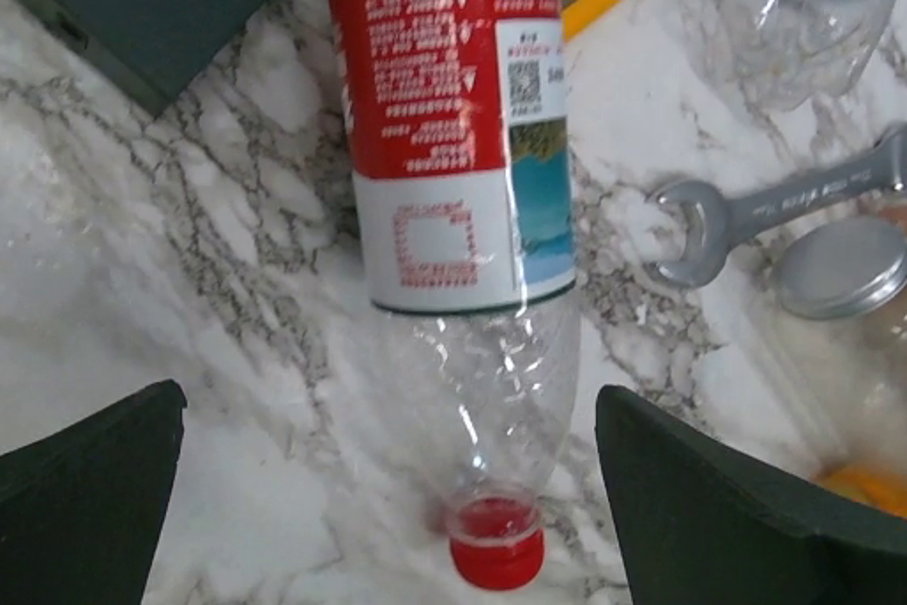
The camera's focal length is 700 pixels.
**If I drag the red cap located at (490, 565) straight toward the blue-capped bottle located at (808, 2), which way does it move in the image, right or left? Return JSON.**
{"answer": "right"}

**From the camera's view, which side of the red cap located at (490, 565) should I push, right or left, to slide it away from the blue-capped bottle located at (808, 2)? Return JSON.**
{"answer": "right"}

